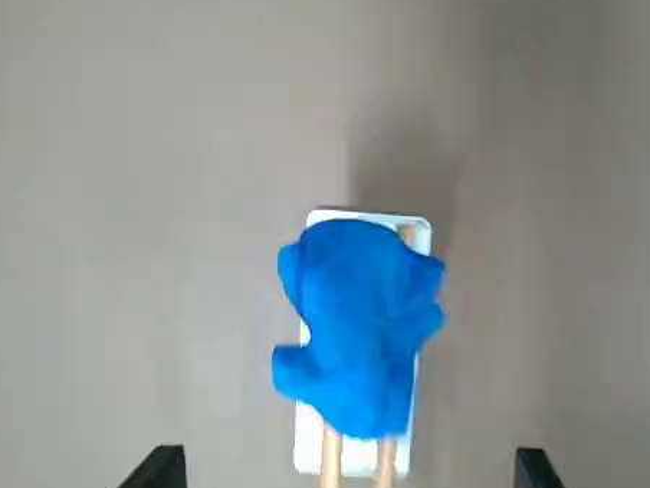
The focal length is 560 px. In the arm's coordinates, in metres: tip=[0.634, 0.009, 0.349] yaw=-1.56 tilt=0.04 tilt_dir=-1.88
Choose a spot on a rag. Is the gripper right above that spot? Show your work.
Rag: at (357, 318)
Where the gripper would land: (364, 322)
Gap right in the image ≈ -0.004 m
Gap up in the image ≈ 0.003 m
Image right, in the arm's axes = (cos(yaw), sin(yaw)) = (cos(-1.56), sin(-1.56)) = (0.011, -1.000)
Image up, in the arm's axes = (-sin(yaw), cos(yaw)) = (1.000, 0.011)
Move = gap right × image right + gap up × image up = -0.004 × (0.011, -1.000) + 0.003 × (1.000, 0.011) = (0.003, 0.004) m
Goal = tip + move = (0.634, 0.009) + (0.003, 0.004) = (0.637, 0.013) m
Length of the move = √(0.003² + 0.004²) = 0.005 m
Lined up (within 0.02 m)? 0.005 < 0.02, so yes
